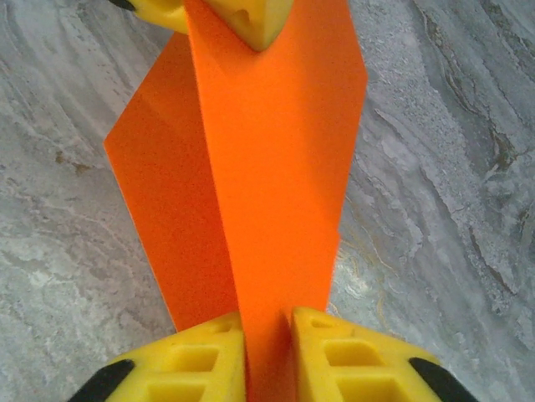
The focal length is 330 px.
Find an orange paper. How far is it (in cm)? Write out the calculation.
Location: (179, 162)
Edges: (114, 167), (341, 208)
Size in the image = √((341 - 114)² + (208 - 167)²) = 231 px
Physical size ≈ 9.3 cm
Distance from the camera = focal length × physical size / size in the image = 330 × 9.3 / 231 = 13.3 cm
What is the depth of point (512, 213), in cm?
19.0
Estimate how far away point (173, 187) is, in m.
0.119
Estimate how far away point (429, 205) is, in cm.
16.8
